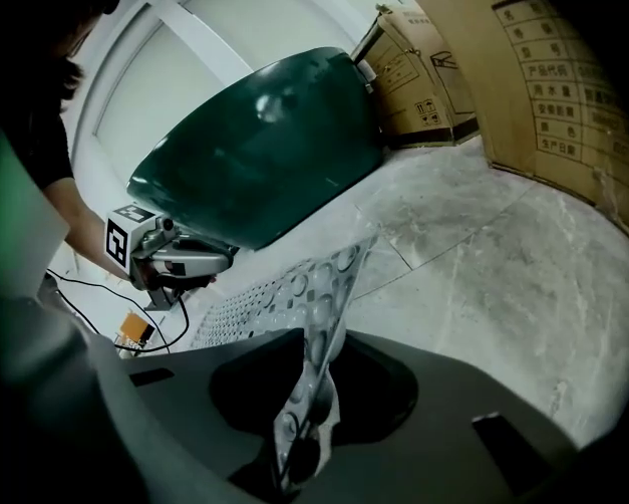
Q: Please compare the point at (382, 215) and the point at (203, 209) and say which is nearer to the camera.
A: the point at (382, 215)
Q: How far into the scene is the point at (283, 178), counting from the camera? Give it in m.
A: ~0.504 m
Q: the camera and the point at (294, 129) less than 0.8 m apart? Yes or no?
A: yes
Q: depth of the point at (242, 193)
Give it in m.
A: ~0.492 m
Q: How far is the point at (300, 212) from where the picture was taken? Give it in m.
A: ~0.598 m
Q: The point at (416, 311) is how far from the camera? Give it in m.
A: ~0.151 m
